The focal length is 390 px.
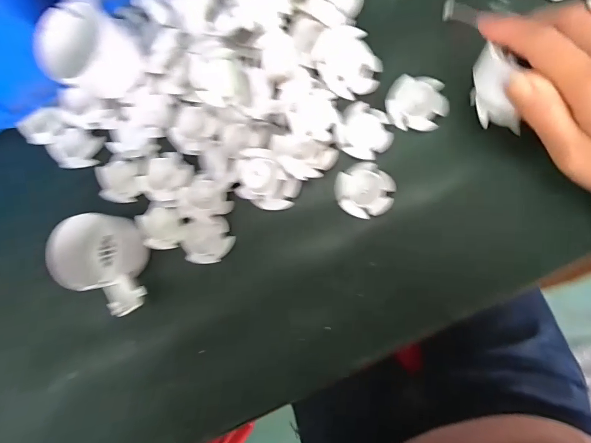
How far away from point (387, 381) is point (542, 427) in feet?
0.603

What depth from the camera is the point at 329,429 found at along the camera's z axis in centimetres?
52.6

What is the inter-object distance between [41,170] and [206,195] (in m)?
0.237

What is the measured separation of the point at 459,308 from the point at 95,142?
342 mm

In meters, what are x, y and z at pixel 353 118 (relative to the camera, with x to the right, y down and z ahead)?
(0.046, -0.081, 0.308)

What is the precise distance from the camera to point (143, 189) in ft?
1.088

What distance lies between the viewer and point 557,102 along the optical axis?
21.9 centimetres

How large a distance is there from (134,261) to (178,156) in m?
0.096

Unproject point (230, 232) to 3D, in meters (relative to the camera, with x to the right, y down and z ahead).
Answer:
(-0.055, 0.009, 0.330)

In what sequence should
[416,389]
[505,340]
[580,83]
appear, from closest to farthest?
[580,83]
[505,340]
[416,389]

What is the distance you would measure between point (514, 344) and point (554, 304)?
0.659 m

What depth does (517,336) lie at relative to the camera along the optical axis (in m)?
0.458

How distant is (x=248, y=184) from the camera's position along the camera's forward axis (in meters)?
0.309

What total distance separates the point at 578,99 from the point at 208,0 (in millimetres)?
266

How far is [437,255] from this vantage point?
1.008 feet

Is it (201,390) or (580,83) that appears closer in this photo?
(580,83)

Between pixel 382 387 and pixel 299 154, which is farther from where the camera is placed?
pixel 382 387

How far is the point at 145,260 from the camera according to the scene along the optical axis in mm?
340

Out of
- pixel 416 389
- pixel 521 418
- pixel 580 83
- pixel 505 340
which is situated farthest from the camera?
pixel 416 389

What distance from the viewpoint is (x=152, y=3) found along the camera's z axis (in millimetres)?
313

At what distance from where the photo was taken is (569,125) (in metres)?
0.220

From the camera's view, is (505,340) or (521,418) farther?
(505,340)

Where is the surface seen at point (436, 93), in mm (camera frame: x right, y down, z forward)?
(107, -97, 297)
